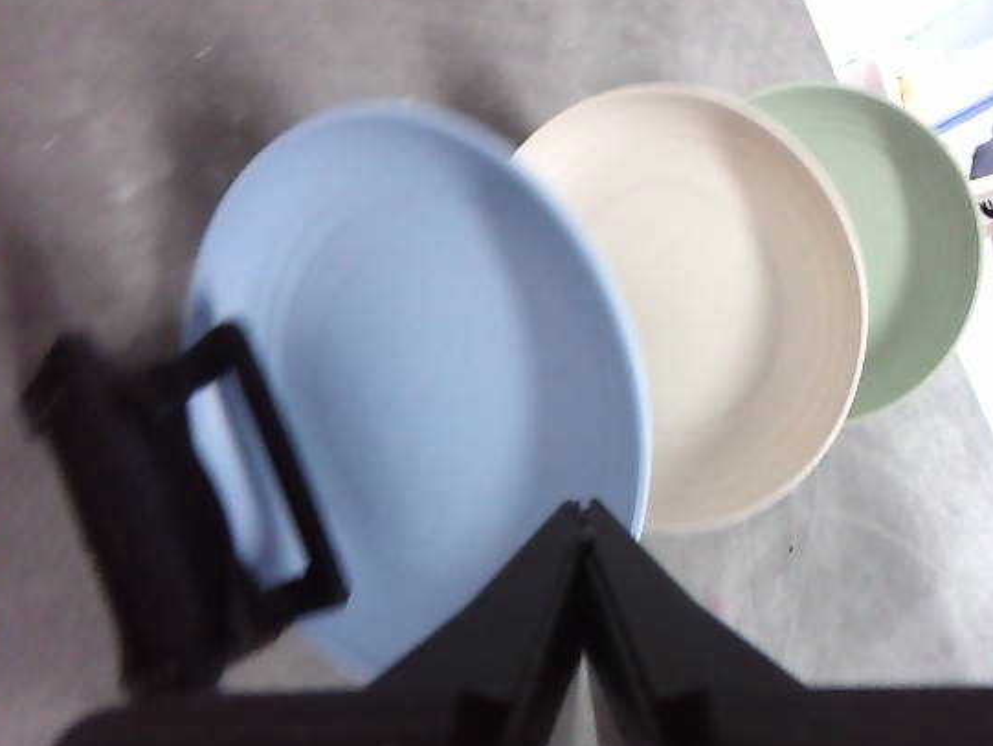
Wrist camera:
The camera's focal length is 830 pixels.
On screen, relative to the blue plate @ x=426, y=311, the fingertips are lower.
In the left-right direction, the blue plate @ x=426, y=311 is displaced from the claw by 0.058m left.
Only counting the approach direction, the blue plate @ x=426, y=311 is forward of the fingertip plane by 0.187m.
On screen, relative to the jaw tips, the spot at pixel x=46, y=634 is lower.
